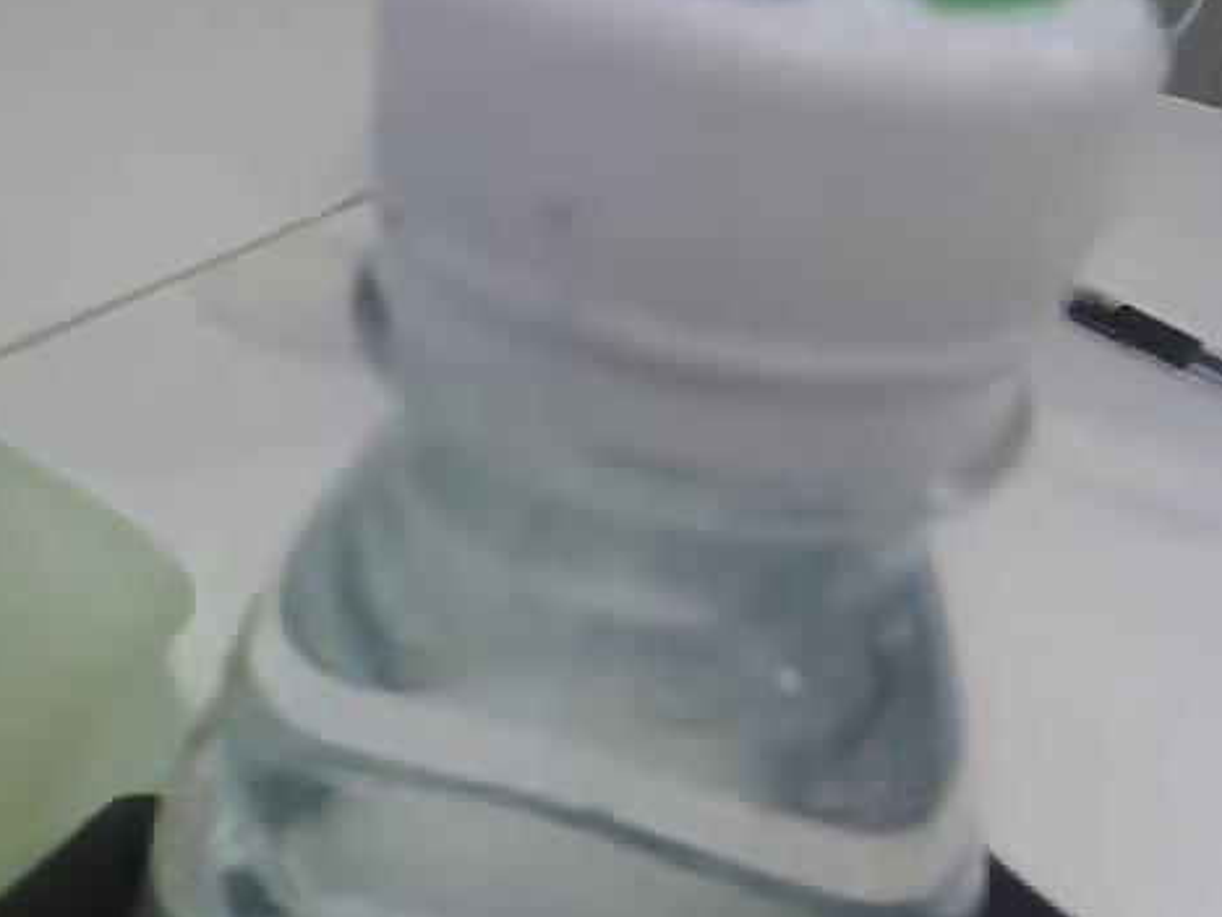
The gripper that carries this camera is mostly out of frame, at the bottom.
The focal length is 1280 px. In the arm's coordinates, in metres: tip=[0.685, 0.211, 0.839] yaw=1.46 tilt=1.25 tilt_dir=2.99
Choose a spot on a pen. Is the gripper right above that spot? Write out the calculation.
Pen: at (1124, 325)
Going straight down, the gripper lands: below the picture
Error right in the picture ≈ 0.232 m
Error up in the picture ≈ 0.332 m
Picture right, in the arm's axes = (cos(yaw), sin(yaw)) = (cos(1.46), sin(1.46)) = (0.111, 0.994)
Picture up, in the arm's axes = (-sin(yaw), cos(yaw)) = (-0.994, 0.111)
Move = error right · picture right + error up · picture up = 0.232 · (0.111, 0.994) + 0.332 · (-0.994, 0.111) = (-0.304, 0.267) m
Goal = tip + move = (0.685, 0.211) + (-0.304, 0.267) = (0.381, 0.478) m
Length of the move = √((-0.304)² + 0.267²) = 0.405 m
Lined up (within 0.02 m)? 0.405 ≥ 0.02, so no
